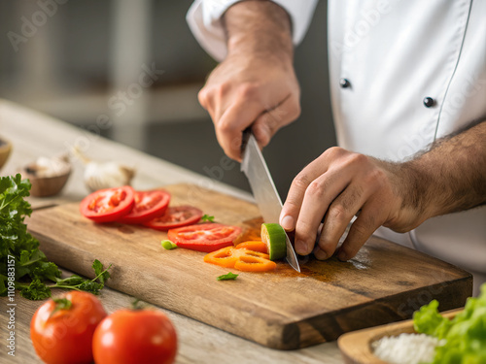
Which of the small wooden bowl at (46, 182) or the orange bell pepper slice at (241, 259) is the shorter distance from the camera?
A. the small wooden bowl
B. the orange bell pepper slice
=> B
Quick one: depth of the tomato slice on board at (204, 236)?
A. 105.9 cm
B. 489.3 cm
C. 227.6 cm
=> A
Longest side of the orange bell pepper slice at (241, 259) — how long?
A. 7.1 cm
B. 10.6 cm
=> A
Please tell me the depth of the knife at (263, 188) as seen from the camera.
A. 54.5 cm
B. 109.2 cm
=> B
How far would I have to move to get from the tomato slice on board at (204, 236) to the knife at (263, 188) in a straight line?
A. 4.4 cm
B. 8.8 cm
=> B
